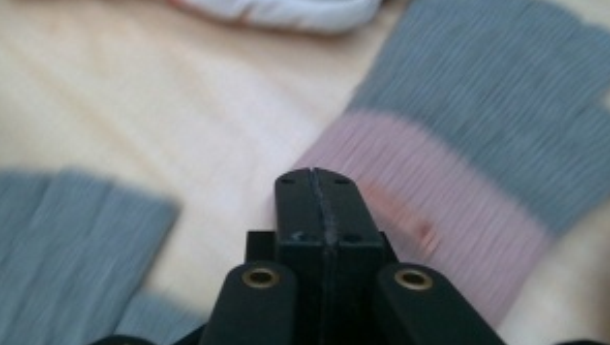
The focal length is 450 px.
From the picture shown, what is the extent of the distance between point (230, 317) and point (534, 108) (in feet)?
0.539

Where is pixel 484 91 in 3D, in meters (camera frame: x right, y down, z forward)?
(0.071, -0.032, 0.184)

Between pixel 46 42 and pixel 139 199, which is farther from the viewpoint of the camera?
pixel 46 42

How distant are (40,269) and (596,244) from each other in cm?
19.5

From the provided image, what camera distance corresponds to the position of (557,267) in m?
0.159

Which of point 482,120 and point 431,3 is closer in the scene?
point 482,120

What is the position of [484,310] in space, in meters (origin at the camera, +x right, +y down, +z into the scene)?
(0.058, 0.045, 0.152)

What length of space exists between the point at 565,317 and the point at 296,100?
4.80 inches

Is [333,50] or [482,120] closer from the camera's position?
[482,120]

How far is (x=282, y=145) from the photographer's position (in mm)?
178

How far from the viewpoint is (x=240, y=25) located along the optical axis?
0.676 feet

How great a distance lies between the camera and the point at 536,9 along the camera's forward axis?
21.3 centimetres

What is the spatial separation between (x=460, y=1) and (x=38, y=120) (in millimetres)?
196

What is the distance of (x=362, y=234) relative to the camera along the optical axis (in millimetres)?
80

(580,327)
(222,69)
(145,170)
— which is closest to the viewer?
(580,327)

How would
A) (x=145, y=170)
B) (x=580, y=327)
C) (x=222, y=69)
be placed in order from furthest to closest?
(x=222, y=69)
(x=145, y=170)
(x=580, y=327)

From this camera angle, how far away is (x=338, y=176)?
0.117 m

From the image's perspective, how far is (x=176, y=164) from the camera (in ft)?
0.567

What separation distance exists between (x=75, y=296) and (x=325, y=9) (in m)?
0.142

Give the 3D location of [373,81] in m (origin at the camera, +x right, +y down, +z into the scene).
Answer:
(0.027, -0.037, 0.187)

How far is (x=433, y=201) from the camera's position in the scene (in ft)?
0.493

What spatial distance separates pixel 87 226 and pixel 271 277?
11.6 centimetres

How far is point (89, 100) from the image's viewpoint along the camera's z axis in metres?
0.185
